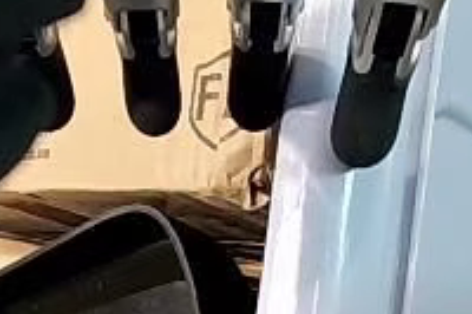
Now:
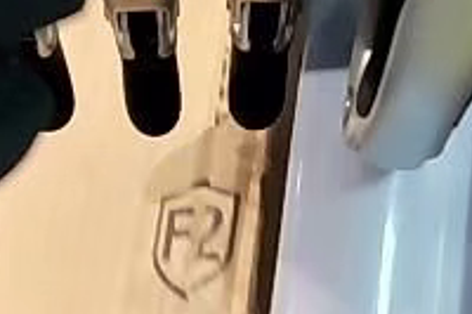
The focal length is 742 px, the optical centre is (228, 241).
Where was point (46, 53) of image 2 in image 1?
on the gripper
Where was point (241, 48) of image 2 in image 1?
on the gripper
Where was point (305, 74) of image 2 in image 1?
out of view
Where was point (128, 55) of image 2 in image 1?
on the gripper
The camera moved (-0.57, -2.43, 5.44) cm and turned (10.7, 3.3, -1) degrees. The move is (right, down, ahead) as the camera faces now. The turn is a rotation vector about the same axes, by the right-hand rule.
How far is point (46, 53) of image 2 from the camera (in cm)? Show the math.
Same point in image 1: it moves with the camera, so can't triangulate
Depth ≈ 13.8 cm
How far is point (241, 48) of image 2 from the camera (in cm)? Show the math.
Same point in image 1: it moves with the camera, so can't triangulate
Depth ≈ 14.5 cm
